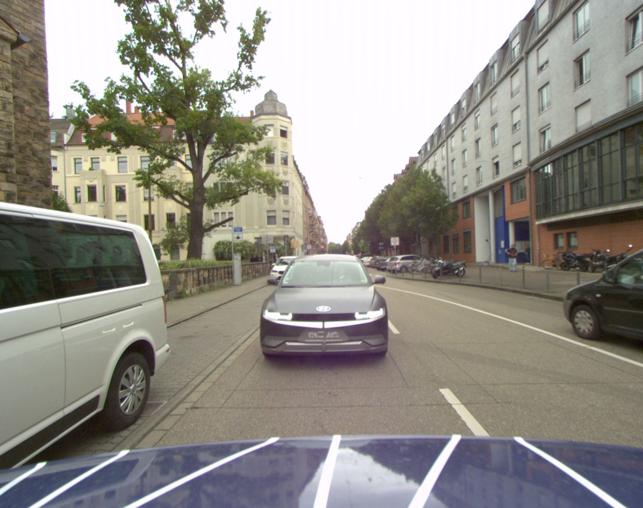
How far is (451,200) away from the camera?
42.3m

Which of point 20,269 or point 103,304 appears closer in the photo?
point 20,269

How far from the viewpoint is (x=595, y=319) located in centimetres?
586

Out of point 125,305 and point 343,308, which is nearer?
point 125,305

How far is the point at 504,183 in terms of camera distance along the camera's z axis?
29071mm

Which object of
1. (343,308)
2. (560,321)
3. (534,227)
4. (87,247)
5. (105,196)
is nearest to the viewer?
(87,247)

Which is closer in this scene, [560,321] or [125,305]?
[125,305]

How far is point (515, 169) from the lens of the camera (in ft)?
88.7

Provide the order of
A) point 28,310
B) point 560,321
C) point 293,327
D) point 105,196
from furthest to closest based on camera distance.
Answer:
point 105,196
point 560,321
point 293,327
point 28,310

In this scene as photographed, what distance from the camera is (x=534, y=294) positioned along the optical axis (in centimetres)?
1291

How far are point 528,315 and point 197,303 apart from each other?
10700mm

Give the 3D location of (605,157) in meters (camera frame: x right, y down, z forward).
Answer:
(13.92, -4.69, 16.70)

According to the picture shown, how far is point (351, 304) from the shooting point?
522cm

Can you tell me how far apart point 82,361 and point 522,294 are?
1436 centimetres

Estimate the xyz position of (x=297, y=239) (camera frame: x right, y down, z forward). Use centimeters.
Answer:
(-342, -211, 5297)

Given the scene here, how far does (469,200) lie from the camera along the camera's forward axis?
36715 millimetres

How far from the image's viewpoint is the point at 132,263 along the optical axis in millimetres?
3725

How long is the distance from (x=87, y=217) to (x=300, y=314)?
4784 cm

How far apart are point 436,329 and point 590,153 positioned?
16.5 meters

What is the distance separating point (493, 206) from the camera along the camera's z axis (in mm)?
31794

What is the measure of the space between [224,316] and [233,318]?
0.37 meters

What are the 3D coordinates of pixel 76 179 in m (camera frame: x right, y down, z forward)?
(-29.52, -8.98, 44.56)

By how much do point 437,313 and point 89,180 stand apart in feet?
154
